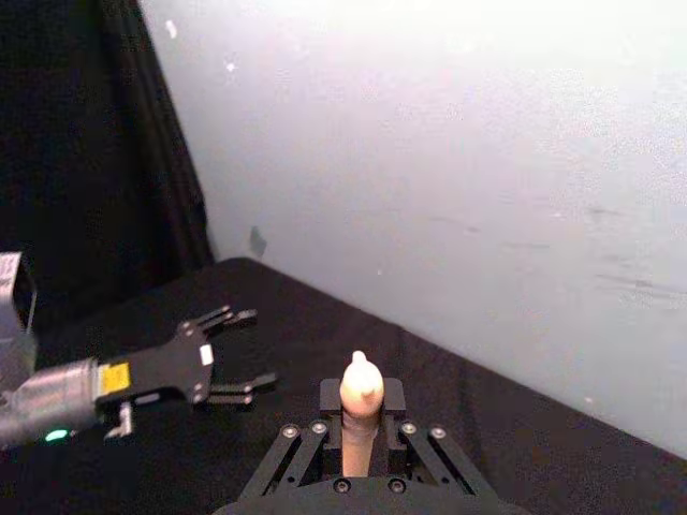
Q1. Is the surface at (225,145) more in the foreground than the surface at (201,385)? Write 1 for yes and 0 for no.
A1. 0

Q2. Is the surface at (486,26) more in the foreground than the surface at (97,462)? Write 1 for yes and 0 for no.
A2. 1

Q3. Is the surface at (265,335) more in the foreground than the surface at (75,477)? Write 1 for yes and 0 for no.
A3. 0

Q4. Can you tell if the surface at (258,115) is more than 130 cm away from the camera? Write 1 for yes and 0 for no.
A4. 0

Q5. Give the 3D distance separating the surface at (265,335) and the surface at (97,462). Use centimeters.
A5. Approx. 25.8 cm

